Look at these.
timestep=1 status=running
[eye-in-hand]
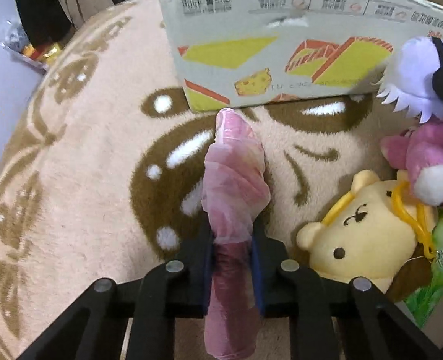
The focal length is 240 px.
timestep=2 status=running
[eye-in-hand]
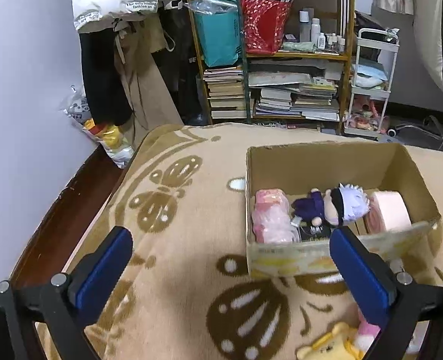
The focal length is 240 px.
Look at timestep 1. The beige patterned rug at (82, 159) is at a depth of 195 mm.
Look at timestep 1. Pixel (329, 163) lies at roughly 172 mm from the camera.
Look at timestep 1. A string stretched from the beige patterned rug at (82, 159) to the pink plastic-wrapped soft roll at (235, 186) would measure 164 mm.
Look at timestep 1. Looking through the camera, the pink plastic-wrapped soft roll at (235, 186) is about 109 mm away.
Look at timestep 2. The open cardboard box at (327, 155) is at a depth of 312 mm.
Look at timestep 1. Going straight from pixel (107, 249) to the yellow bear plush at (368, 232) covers 178 mm.
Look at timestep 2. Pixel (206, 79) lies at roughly 1007 mm from the camera.
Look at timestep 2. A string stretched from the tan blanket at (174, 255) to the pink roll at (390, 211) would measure 321 mm.
